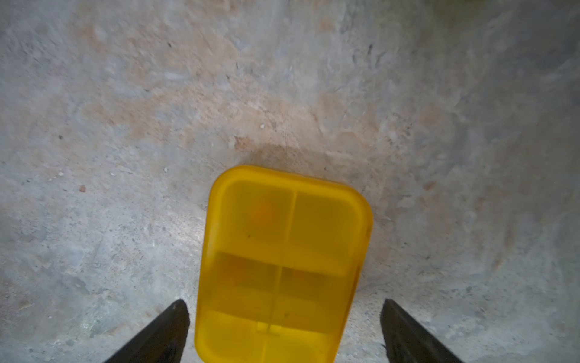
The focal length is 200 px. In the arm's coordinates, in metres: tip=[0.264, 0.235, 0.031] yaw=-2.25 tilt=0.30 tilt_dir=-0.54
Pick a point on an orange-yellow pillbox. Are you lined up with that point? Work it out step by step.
Orange-yellow pillbox: at (283, 260)
Spot straight below the gripper: (282, 309)
Gap right in the image ≈ 0.001 m
Gap up in the image ≈ 0.023 m
Image right, in the arm's axes = (cos(yaw), sin(yaw)) = (cos(-2.25), sin(-2.25)) = (-0.628, -0.778)
Image up, in the arm's axes = (-sin(yaw), cos(yaw)) = (0.778, -0.628)
Move = gap right × image right + gap up × image up = 0.001 × (-0.628, -0.778) + 0.023 × (0.778, -0.628) = (0.017, -0.015) m
New position = tip + move = (0.264, 0.235) + (0.017, -0.015) = (0.281, 0.220) m
Distance to move = √(0.017² + (-0.015)²) = 0.023 m
Lined up (within 0.02 m)? 0.023 ≥ 0.02, so no
